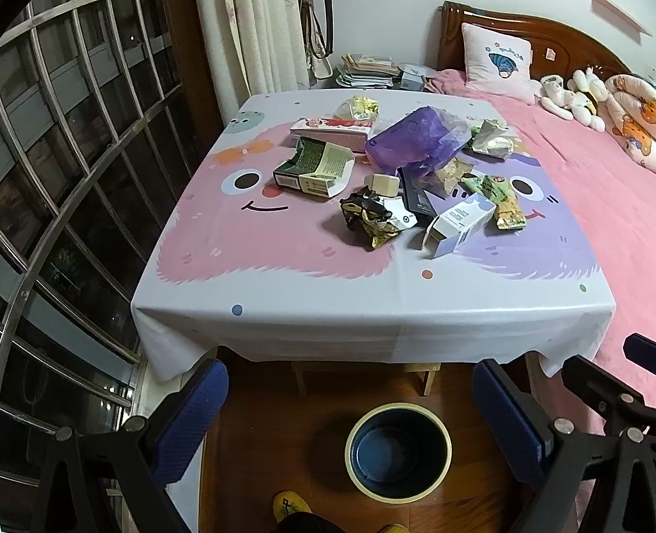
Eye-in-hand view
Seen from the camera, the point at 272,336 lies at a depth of 0.33 m.
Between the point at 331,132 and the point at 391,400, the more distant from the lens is the point at 391,400.
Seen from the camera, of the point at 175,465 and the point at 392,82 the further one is the point at 392,82.
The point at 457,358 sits 0.38 m from the camera.
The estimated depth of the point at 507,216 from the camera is 0.34 m.
